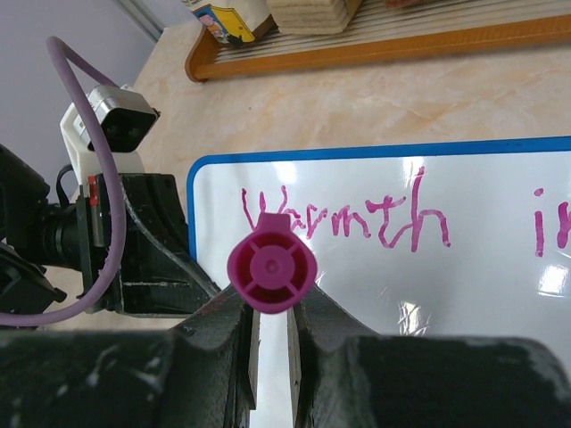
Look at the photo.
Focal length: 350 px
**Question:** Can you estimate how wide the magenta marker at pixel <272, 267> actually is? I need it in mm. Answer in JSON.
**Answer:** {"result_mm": 17}

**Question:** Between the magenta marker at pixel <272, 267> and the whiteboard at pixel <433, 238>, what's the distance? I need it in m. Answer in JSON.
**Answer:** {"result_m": 0.113}

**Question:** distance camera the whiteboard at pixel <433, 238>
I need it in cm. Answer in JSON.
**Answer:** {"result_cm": 16.2}

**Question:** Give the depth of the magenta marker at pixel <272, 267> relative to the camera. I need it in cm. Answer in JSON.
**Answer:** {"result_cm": 7.4}

